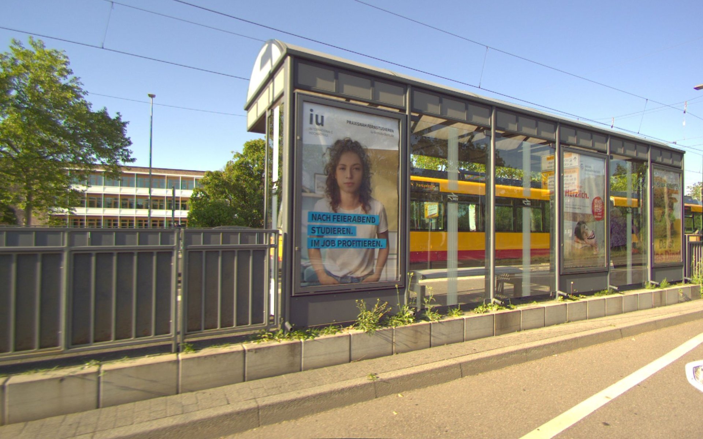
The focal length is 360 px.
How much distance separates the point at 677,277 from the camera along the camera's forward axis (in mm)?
7346

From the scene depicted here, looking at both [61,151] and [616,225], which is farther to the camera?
[61,151]

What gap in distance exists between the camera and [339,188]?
11.9ft

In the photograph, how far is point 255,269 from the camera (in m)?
3.24

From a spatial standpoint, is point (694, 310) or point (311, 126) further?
point (694, 310)

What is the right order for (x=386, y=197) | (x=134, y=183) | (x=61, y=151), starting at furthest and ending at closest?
(x=134, y=183) → (x=61, y=151) → (x=386, y=197)

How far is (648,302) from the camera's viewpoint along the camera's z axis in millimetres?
6375

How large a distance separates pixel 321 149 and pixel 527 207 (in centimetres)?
318

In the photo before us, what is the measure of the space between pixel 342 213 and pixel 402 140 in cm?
106

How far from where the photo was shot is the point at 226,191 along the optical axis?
112ft

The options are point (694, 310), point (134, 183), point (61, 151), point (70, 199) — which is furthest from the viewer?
point (134, 183)

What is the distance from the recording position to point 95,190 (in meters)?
69.4

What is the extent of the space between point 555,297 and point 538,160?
69.4 feet

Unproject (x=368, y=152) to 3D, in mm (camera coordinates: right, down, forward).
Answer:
(156, -714, 3846)

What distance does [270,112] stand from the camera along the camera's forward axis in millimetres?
3738

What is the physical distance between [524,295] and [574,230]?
1313mm

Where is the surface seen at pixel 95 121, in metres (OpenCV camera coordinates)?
(-16.41, -6.14, 22.83)

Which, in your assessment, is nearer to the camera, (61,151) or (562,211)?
(562,211)

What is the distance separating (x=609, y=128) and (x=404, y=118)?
17.3 ft

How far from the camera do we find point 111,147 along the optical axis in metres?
23.6

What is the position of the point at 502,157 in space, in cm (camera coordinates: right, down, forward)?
(308, -129, 748)

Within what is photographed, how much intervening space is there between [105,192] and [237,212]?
55.3 meters

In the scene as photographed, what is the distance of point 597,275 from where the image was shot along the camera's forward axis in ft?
19.5
